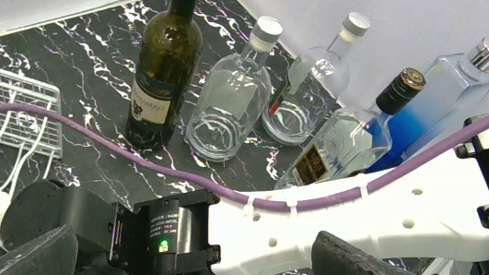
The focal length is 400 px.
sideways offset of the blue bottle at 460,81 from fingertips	29.9 centimetres to the right
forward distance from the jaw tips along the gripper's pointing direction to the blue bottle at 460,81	29.0 centimetres
